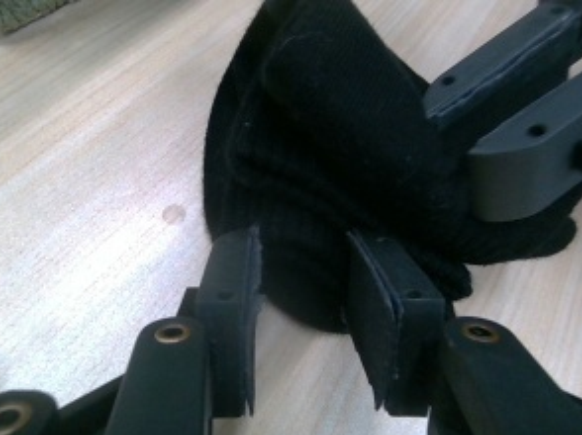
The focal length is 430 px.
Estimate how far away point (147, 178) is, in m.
0.122
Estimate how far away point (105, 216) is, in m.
0.114
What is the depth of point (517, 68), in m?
0.091
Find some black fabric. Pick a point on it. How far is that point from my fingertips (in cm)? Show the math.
Where the fingertips would meet: pixel (298, 265), depth ~ 11.4 cm
Black fabric: pixel (329, 163), depth ~ 8.2 cm
Forward = object depth - fingertip depth = 8.2 - 11.4 = -3.2 cm
Right of the fingertips ~ 0.3 cm
Down from the fingertips ~ -2.2 cm
Straight-line distance = sqrt(forward**2 + right**2 + down**2) = sqrt((-3.2)**2 + 0.3**2 + (-2.2)**2) = 3.9 cm
